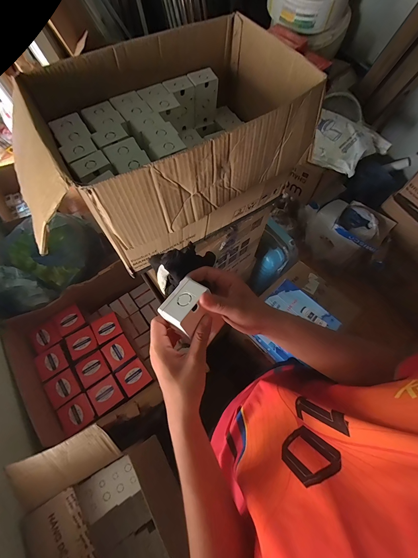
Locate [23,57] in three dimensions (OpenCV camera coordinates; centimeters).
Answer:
(-120.4, -143.9, 163.6)

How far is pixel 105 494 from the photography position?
2.402 feet

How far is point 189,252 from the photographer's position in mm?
386

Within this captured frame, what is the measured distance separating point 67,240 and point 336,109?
5.482 ft

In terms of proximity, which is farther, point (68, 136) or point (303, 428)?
point (68, 136)

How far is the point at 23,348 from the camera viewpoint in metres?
1.083

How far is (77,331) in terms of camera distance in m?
1.169

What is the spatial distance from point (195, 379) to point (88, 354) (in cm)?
98.6

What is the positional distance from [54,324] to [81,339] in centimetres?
16.6

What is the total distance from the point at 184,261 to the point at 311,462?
28.0 centimetres

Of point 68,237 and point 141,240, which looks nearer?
point 141,240

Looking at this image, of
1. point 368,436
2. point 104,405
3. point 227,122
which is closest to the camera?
point 368,436

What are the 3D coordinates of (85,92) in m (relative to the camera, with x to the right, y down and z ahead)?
(-0.246, -0.372, 0.504)

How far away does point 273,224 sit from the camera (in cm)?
118.6

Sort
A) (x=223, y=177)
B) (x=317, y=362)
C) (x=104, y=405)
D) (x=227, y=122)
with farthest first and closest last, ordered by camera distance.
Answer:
(x=104, y=405), (x=227, y=122), (x=223, y=177), (x=317, y=362)

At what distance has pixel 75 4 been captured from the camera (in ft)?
4.879

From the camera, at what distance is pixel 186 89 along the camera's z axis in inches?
22.85

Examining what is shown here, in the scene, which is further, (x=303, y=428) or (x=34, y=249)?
(x=34, y=249)

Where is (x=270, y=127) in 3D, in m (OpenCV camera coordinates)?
(0.102, -0.250, 0.417)

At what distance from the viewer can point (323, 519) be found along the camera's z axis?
207mm

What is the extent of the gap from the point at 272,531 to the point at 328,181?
1485 millimetres

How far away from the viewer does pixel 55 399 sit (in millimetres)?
1037

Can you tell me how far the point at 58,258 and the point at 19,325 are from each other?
0.347 metres
